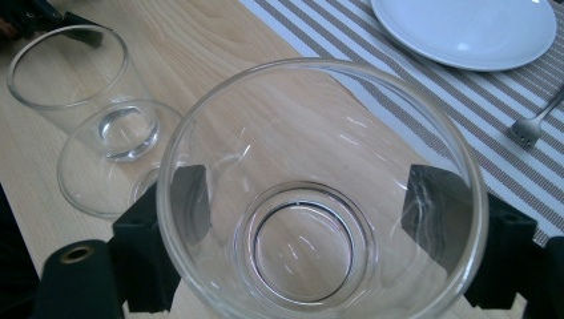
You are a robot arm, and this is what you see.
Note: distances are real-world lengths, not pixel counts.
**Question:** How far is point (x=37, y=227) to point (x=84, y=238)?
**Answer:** About 0.038 metres.

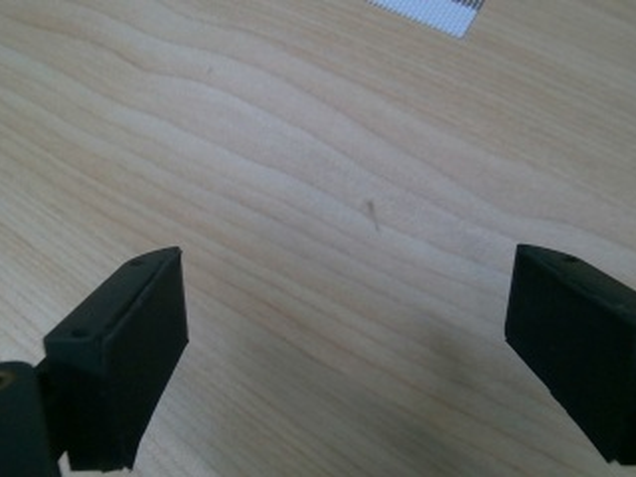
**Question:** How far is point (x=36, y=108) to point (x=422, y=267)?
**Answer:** About 0.141 metres.

